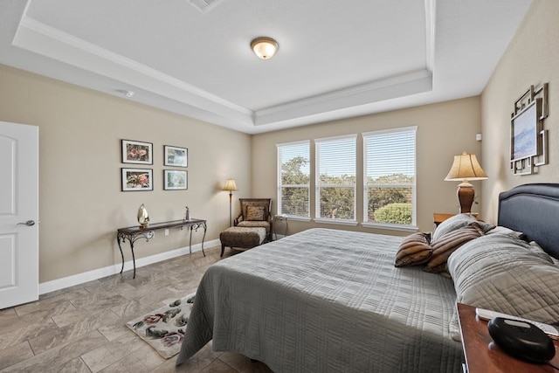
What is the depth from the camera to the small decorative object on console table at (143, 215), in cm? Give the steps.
Edge pixels: (139, 207), (146, 227)
True span across the view ≈ 32.3 cm
Apparent span = √((146 - 139)² + (227 - 207)²) = 21 px
Focal length ≈ 250 px
Distance from the camera = focal length × true span / apparent span = 250 × 32.3 / 21 = 384.5 cm
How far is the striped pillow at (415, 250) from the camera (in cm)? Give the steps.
Edge pixels: (396, 252), (432, 252)
True span across the view ≈ 26.4 cm
Apparent span = 432 - 396 = 36 px
Distance from the camera = focal length × true span / apparent span = 250 × 26.4 / 36 = 183.3 cm
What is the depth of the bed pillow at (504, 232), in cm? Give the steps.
Edge pixels: (487, 232), (523, 237)
True span across the view ≈ 25.2 cm
Apparent span = √((523 - 487)² + (237 - 232)²) = 36 px
Distance from the camera = focal length × true span / apparent span = 250 × 25.2 / 36 = 175.0 cm
